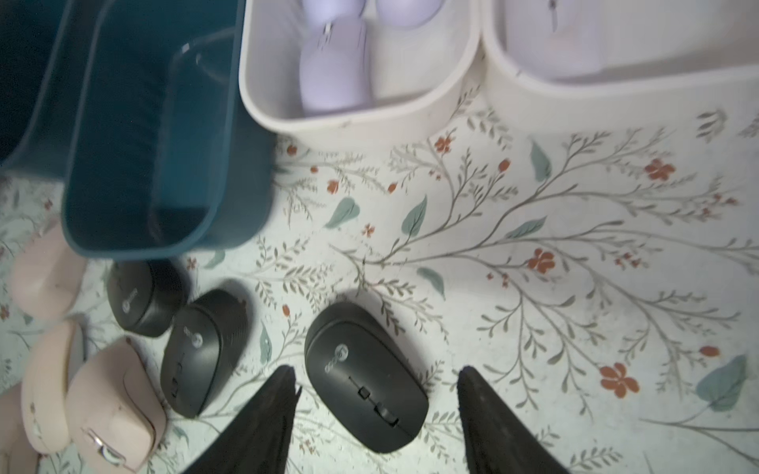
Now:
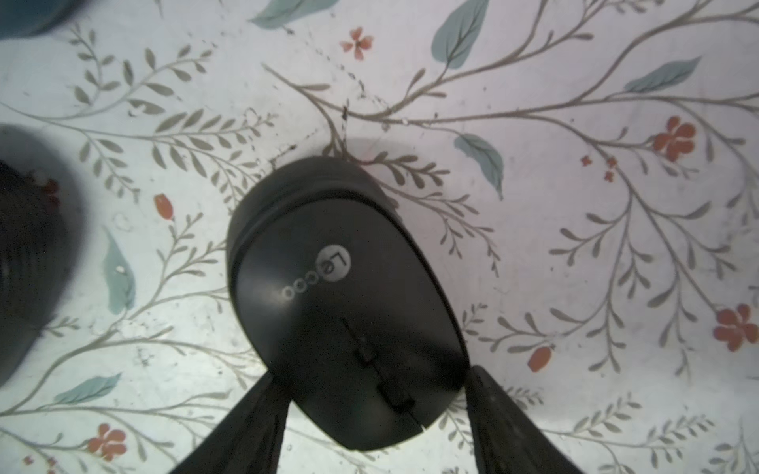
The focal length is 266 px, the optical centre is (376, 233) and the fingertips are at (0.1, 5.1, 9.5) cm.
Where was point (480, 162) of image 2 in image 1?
[430, 281]
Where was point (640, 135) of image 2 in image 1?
[519, 260]
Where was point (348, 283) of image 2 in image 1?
[348, 361]
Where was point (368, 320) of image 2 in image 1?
[361, 377]
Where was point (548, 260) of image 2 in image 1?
[476, 334]
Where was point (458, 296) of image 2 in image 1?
[427, 356]
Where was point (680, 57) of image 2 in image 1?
[534, 218]
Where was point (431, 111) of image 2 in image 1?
[403, 257]
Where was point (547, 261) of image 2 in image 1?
[476, 335]
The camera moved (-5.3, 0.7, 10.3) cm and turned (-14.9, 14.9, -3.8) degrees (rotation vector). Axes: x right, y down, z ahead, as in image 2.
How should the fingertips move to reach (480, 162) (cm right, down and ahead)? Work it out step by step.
Same point in image 1: (430, 281)
Lens distortion: small
Without the rotation = (430, 281) rotated by (14.9, -14.9, 3.8) degrees = (359, 212)
Shift in x = 359 - 480 = -121 px
Pixels from centre = 359 - 376 = -17 px
Depth = (focal length * move right - pixels from centre * move ahead) / shift = (266 * (-5.3) - (-17) * 10.3) / (-121) = (-1409.8 - (-175.1)) / (-121) = -1234.7 / (-121) = 10.2 cm
Right of the camera: about 4.0 cm
Down from the camera: about -2.5 cm
Offset = (right, down, depth) - fingertips = (4.0, -2.5, 10.2) - (0.1, 5.1, 9.5) = (3.9, -7.6, 0.7) cm
Between the fingers? no
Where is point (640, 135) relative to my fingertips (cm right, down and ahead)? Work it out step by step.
Same point in image 1: (519, 260)
Lens distortion: small
Without the rotation = (519, 260) rotated by (14.9, -14.9, 3.8) degrees = (440, 197)
Shift in x = 440 - 640 = -200 px
Pixels from centre = 440 - 376 = 64 px
Depth = (focal length * move right - pixels from centre * move ahead) / shift = (266 * (-5.3) - 64 * 10.3) / (-200) = (-1409.8 - 659.2) / (-200) = -2069 / (-200) = 10.3 cm
Right of the camera: about 10.3 cm
Down from the camera: about -3.5 cm
Offset = (right, down, depth) - fingertips = (10.3, -3.5, 10.3) - (0.1, 5.1, 9.5) = (10.2, -8.6, 0.8) cm
Between the fingers? no
